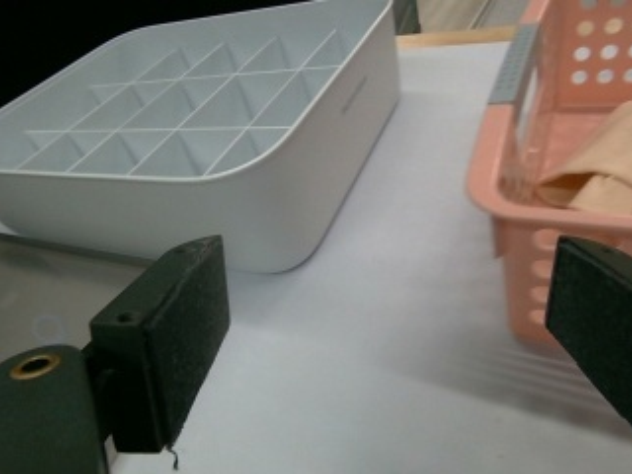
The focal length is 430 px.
measured distance the grey divided box at (279,198) to the surface at (419,386) (centimeters) = 11.0
pixel of the basket = (528,228)
